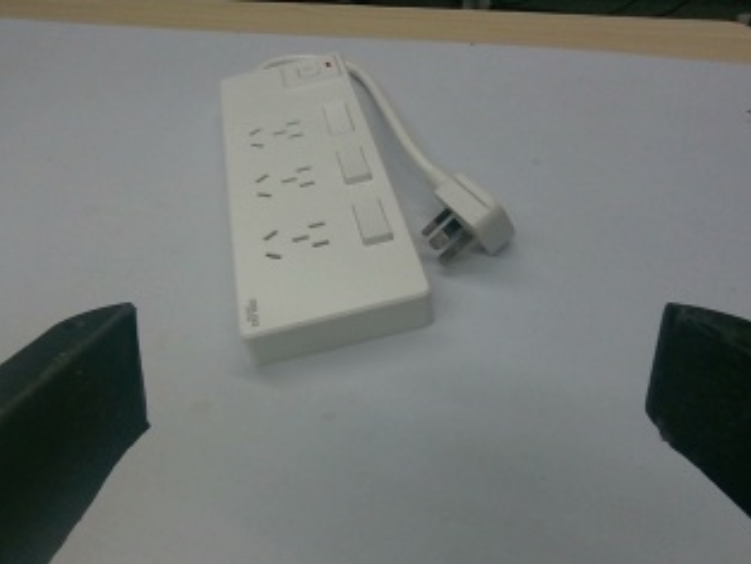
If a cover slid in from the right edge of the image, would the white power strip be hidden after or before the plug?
After.
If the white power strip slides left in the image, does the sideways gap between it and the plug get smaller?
No.
